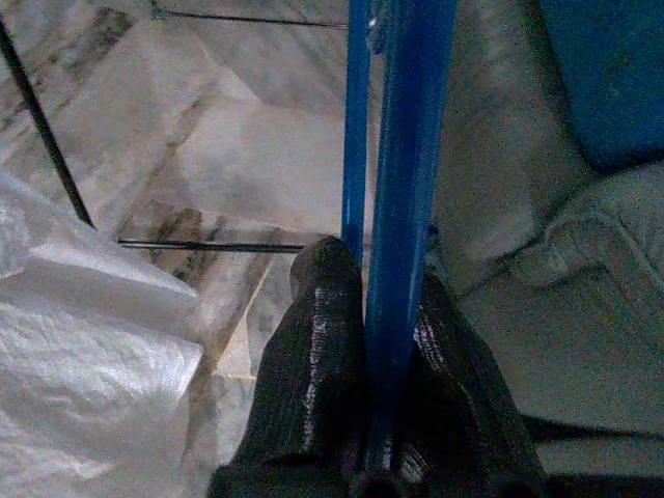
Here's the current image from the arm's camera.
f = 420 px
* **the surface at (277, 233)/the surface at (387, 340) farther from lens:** the surface at (277, 233)
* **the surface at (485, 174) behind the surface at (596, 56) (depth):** 128 millimeters
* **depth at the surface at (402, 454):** 63 millimeters
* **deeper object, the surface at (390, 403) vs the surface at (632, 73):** the surface at (632, 73)
